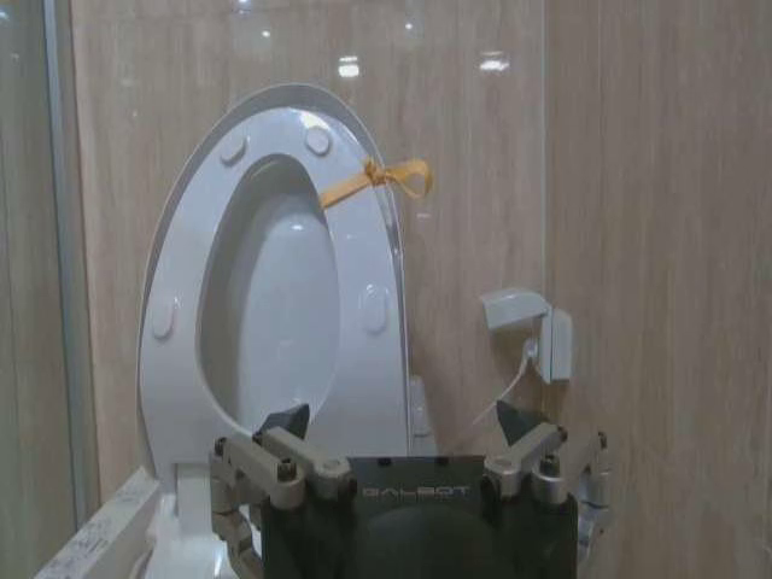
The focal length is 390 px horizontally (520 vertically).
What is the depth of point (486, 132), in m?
0.84
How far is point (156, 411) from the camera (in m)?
0.53
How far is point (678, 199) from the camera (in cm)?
39.8
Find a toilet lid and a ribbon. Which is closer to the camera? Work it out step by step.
Toilet lid: pixel (274, 313), depth ≈ 60.5 cm
Ribbon: pixel (376, 175), depth ≈ 54.2 cm
Comparison: 54.2 < 60.5
Closer to the camera: ribbon
